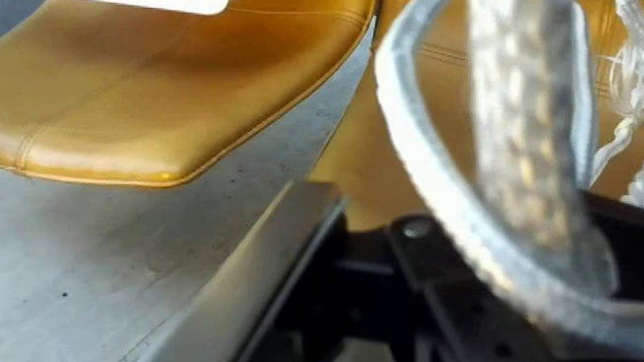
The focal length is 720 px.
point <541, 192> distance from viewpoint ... 11.8 cm.
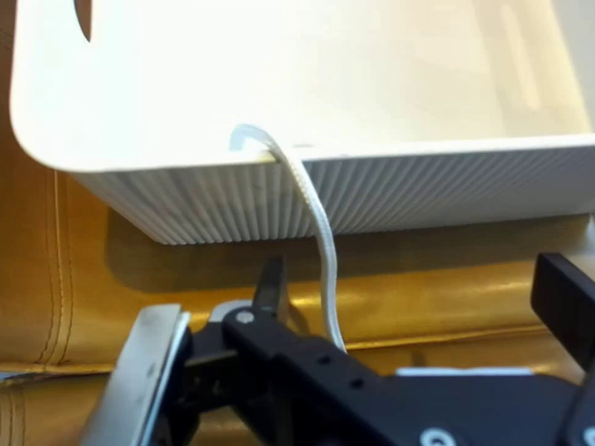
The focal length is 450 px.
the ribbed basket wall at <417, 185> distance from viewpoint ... 22.0 cm.
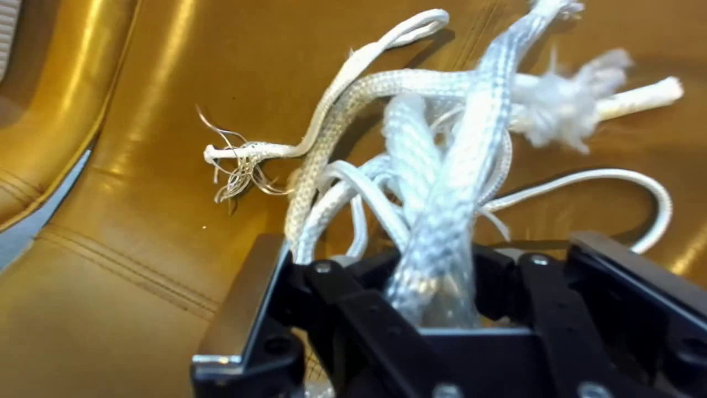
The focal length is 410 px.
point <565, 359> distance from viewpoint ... 7.8 cm.
